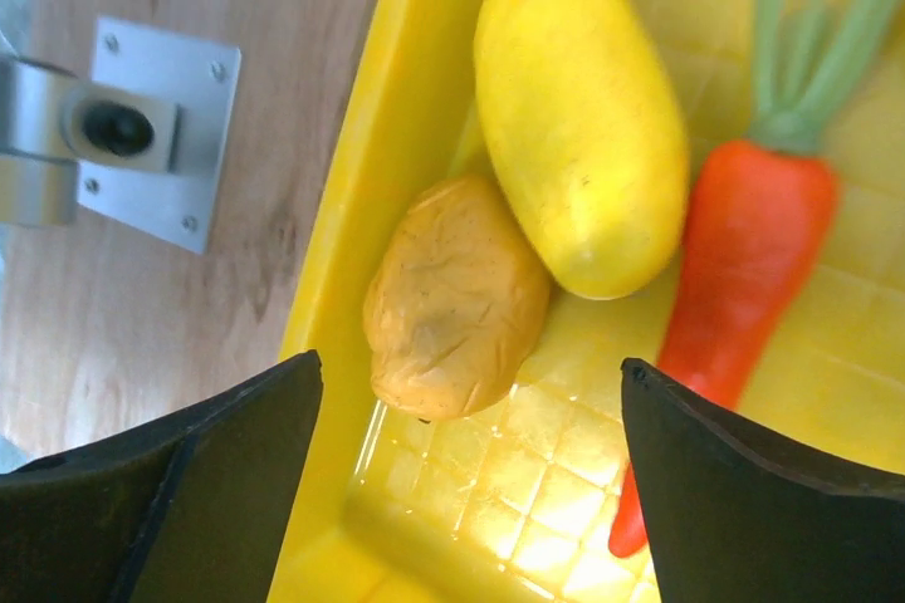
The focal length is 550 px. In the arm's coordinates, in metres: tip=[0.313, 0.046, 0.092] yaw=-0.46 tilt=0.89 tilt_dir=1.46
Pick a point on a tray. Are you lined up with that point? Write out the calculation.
Tray: pixel (387, 151)
Spot straight below the gripper: (520, 347)
Gap right in the image ≈ -0.042 m
Gap up in the image ≈ 0.067 m
Image right, in the arm's axes = (cos(yaw), sin(yaw)) = (cos(-0.46), sin(-0.46)) = (0.896, -0.444)
Image up, in the arm's axes = (-sin(yaw), cos(yaw)) = (0.444, 0.896)
Move = gap right · image right + gap up · image up = -0.042 · (0.896, -0.444) + 0.067 · (0.444, 0.896) = (-0.008, 0.079) m
Target = tip + move = (0.313, 0.046) + (-0.008, 0.079) = (0.305, 0.125) m
Length of the move = √((-0.008)² + 0.079²) = 0.079 m
Lined up (within 0.02 m)? 0.079 ≥ 0.02, so no
